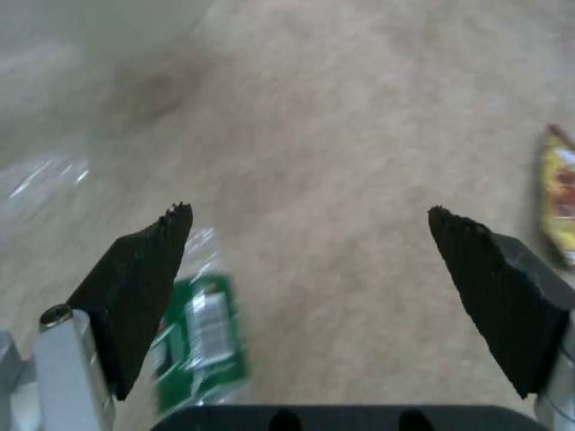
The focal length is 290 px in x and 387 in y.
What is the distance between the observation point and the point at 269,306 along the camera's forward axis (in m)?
0.249

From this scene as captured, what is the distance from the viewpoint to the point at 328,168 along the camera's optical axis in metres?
0.327

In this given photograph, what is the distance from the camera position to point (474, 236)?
0.323 ft

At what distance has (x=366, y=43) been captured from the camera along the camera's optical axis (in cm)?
45.4

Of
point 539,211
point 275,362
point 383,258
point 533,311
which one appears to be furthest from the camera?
point 539,211

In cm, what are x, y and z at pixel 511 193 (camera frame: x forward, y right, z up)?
(35.0, 26.7, 2.2)

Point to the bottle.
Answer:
(201, 334)

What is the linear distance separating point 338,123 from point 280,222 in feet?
0.453

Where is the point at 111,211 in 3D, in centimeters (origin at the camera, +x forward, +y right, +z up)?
(27.0, -16.6, 0.4)

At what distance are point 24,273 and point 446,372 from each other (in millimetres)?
353

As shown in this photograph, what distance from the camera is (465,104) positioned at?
419 millimetres

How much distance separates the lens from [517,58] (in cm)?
50.0

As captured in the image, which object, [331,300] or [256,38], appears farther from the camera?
[256,38]

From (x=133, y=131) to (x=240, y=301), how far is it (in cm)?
19.1

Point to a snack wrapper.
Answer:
[560, 191]

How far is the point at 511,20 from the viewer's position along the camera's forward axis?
0.565 metres

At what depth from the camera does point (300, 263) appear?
10.67 inches

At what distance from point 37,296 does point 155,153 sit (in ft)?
0.449

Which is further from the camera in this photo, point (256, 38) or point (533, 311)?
point (256, 38)
